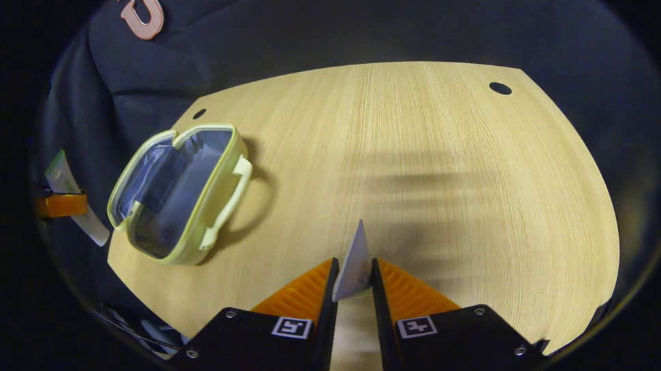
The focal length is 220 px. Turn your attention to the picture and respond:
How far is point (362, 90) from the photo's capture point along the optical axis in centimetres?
42.7

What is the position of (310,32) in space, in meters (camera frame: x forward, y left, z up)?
(0.398, 0.060, 0.408)

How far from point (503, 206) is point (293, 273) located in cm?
28.9

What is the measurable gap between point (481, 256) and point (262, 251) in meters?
0.281

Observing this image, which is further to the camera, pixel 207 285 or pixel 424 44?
pixel 424 44

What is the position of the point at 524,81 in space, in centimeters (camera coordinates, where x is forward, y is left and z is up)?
(32.1, -48.6, 29.2)

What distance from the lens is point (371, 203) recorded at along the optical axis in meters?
0.280

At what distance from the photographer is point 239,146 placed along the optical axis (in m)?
0.339

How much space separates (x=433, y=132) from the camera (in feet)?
1.036

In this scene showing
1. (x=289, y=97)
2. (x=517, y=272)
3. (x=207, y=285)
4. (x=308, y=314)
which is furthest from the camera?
(x=289, y=97)

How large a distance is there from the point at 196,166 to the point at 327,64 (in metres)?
0.436

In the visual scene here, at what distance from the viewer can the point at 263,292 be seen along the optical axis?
245mm

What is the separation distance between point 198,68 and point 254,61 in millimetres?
220

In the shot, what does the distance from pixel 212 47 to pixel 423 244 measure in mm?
726

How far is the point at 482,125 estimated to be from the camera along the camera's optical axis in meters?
0.296

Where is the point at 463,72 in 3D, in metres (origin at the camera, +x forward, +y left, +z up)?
(0.387, -0.316, 0.307)

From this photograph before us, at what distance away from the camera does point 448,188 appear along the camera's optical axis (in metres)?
0.259

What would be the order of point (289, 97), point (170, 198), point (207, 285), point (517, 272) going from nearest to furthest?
point (517, 272)
point (207, 285)
point (170, 198)
point (289, 97)

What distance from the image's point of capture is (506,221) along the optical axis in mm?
208

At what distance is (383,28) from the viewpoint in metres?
0.358

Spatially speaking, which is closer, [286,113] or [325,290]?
[325,290]

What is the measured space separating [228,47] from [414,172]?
603mm

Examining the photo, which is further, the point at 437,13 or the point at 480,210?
the point at 437,13
